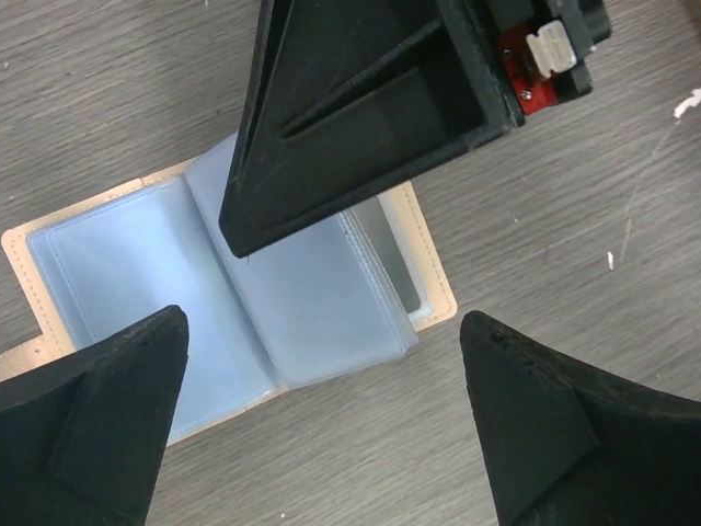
Judge whether the point at (222, 223) lies more than 10 inches away from the camera. Write 1 for yes and 0 for no. Answer: 0
Judge whether the point at (297, 143) lies more than 10 inches away from the camera. Write 1 for yes and 0 for no. Answer: 0
Judge whether the point at (283, 378) lies more than 4.7 inches away from the camera. Write 1 for yes and 0 for no. Answer: 1
